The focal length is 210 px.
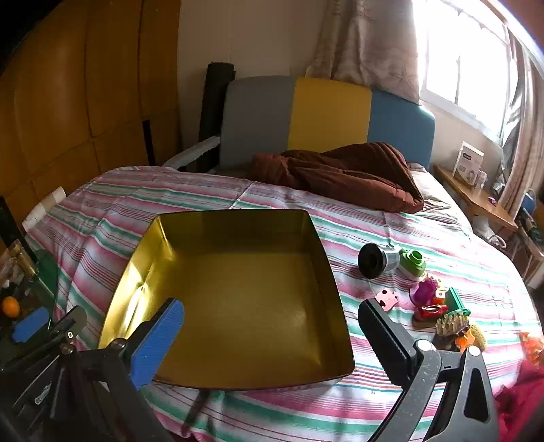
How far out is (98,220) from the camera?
1.364 ft

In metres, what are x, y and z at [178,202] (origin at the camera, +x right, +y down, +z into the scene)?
(-0.227, -0.088, 0.478)

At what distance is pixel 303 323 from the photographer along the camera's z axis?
0.841 feet

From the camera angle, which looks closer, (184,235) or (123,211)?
(184,235)

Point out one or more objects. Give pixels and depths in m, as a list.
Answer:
- black-and-silver cylinder [376,261]: 0.307 m
- loose toys [432,303]: 0.267 m
- striped bed [391,231]: 0.427 m
- gold tin [238,299]: 0.283 m

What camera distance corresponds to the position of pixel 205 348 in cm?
22.4

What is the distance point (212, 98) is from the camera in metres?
0.993

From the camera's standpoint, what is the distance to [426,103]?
0.842 m

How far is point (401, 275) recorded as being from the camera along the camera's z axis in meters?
0.330

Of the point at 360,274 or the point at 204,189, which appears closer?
the point at 360,274

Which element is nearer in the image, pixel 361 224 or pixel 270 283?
pixel 270 283

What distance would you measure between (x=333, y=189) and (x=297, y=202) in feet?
0.333

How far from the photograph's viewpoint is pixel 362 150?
0.625m

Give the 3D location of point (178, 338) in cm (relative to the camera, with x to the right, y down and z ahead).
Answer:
(-11.9, 13.0, 23.0)

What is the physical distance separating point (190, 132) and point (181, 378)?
157.4 centimetres

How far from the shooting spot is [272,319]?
262 mm

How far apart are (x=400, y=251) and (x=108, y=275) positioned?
0.540 meters

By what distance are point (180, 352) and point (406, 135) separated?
116.0 centimetres
